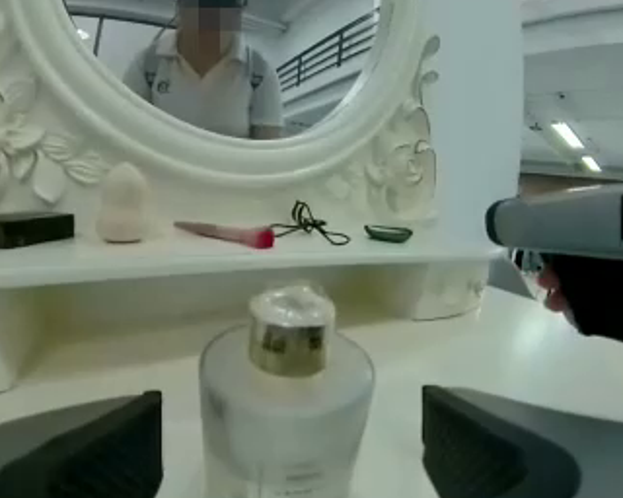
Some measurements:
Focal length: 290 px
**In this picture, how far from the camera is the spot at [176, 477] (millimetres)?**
114 millimetres.

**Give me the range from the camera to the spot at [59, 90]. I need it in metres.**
0.178 metres.

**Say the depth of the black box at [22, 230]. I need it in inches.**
5.8 inches.

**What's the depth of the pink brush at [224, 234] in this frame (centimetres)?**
23.4 centimetres.

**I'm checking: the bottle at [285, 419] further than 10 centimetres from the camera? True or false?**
False.

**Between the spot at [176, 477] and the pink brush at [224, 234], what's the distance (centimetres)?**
17.3 centimetres.

